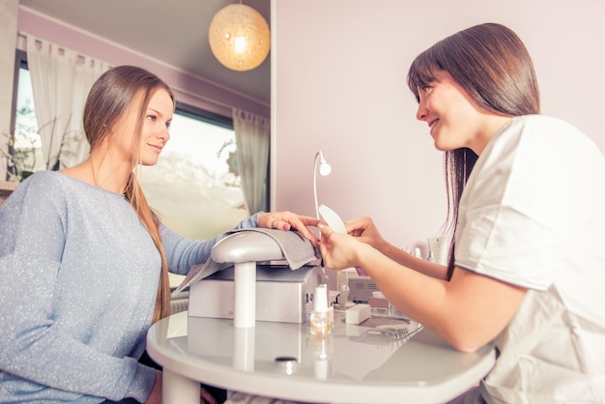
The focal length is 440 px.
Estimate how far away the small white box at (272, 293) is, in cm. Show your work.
Endpoints: (189, 291), (313, 295)
True size ≈ 28.3 cm
Apparent size = √((313 - 189)² + (295 - 291)²) = 124 px
Distance = focal length · true size / apparent size = 440 · 28.3 / 124 = 100.4 cm
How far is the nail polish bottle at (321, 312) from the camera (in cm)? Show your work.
Endpoints: (321, 284), (321, 335)
True size ≈ 9.8 cm
Apparent size = 335 - 284 = 51 px
Distance = focal length · true size / apparent size = 440 · 9.8 / 51 = 84.5 cm
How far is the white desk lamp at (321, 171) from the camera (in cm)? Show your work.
Endpoints: (324, 155), (317, 218)
True size ≈ 22.1 cm
Apparent size = √((324 - 317)² + (218 - 155)²) = 63 px
Distance = focal length · true size / apparent size = 440 · 22.1 / 63 = 154.3 cm
